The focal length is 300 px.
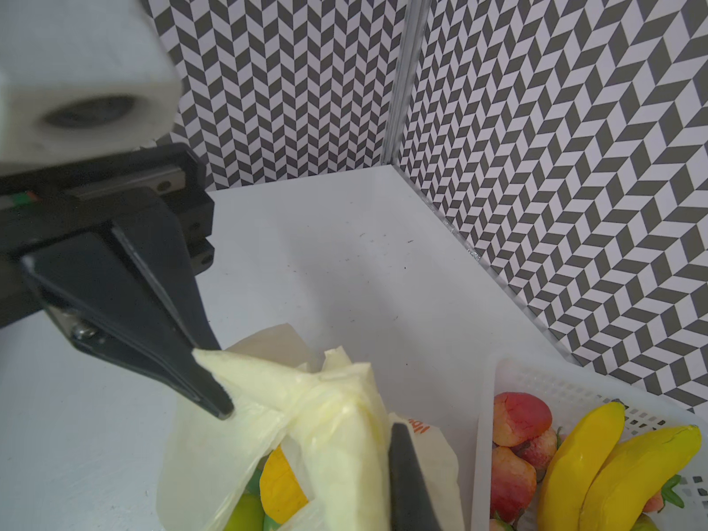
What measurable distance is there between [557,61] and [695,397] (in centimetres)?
44.2

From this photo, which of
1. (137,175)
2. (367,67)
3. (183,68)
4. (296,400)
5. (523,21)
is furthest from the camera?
(367,67)

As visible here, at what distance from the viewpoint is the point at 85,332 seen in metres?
0.128

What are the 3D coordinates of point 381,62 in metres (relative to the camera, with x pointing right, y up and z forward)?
(0.063, 0.404, 0.645)

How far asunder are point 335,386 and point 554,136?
502 millimetres

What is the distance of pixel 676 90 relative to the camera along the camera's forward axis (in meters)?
0.302

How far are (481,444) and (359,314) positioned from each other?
239 mm

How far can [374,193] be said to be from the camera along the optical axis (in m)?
0.677

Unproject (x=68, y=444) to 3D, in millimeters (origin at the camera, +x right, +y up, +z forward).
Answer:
(-287, -169, 312)

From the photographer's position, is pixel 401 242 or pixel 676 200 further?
pixel 401 242

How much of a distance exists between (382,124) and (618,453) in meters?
0.722

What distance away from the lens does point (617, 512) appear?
234 millimetres

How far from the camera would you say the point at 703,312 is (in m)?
0.307

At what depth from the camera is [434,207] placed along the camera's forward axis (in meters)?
0.687

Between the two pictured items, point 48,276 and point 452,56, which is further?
point 452,56

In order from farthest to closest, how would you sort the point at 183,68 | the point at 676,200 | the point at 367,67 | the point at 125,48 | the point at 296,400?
1. the point at 367,67
2. the point at 183,68
3. the point at 676,200
4. the point at 296,400
5. the point at 125,48

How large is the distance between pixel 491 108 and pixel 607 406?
1.470 ft

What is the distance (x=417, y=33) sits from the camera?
60.6 centimetres

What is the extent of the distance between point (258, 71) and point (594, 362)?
2.381 feet

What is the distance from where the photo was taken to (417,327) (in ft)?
1.500

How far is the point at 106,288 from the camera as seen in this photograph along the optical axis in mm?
108

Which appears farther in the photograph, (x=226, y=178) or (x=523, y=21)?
(x=226, y=178)

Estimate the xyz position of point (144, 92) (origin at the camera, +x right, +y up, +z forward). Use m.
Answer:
(-0.044, 0.034, 0.068)
